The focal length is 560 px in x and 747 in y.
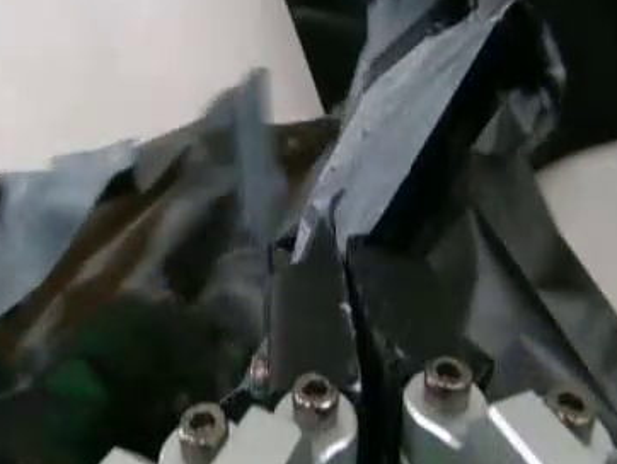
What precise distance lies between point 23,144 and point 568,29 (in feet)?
1.769

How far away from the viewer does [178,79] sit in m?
0.517

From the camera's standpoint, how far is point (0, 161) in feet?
2.039

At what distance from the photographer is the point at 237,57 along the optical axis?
0.493 metres

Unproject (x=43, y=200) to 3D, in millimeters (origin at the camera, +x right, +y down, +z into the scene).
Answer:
(-104, -9, 213)

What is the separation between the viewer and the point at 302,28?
417mm

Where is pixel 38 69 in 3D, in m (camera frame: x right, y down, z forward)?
(-0.275, -0.124, 0.551)

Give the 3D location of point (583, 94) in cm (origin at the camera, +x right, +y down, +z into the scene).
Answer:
(20.4, -7.6, 42.0)

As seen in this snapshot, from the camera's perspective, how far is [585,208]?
0.472m

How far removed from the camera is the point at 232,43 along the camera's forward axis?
1.605ft

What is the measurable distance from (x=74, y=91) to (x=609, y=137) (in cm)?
48.6

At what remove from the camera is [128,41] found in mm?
513

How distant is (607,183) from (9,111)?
0.584 metres

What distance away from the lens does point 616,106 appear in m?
0.415

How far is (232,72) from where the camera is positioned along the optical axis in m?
0.502
